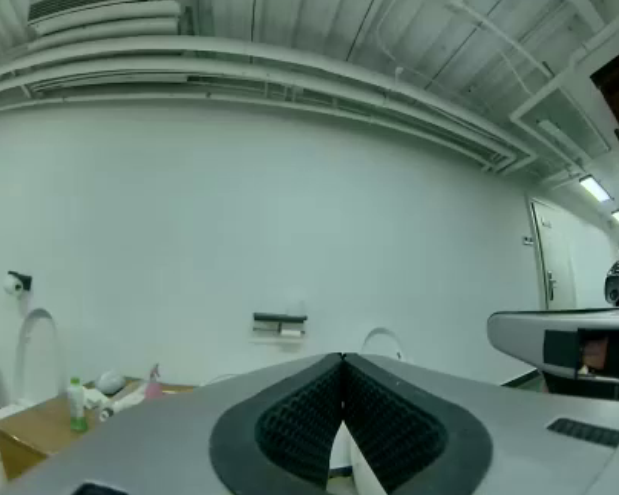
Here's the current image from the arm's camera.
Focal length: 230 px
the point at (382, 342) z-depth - 1.43m
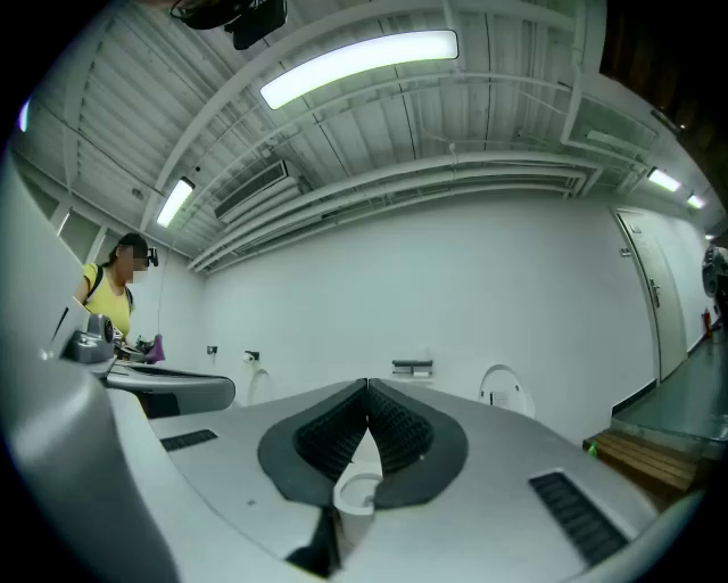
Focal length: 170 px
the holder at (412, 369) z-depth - 1.21m
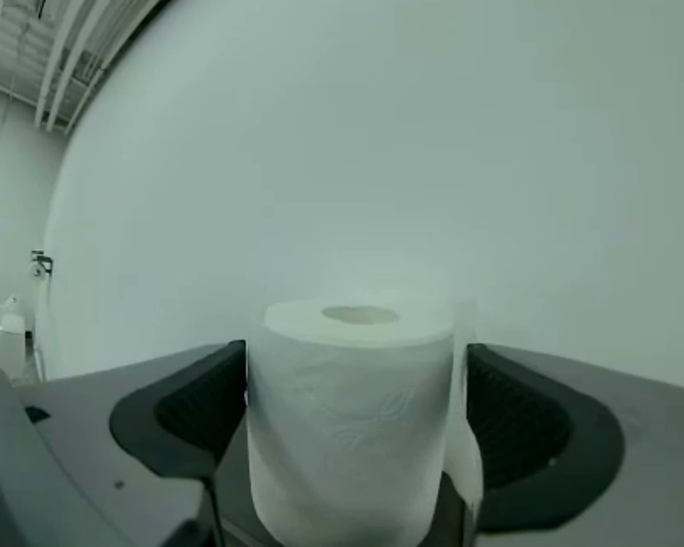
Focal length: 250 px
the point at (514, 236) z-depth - 0.12m
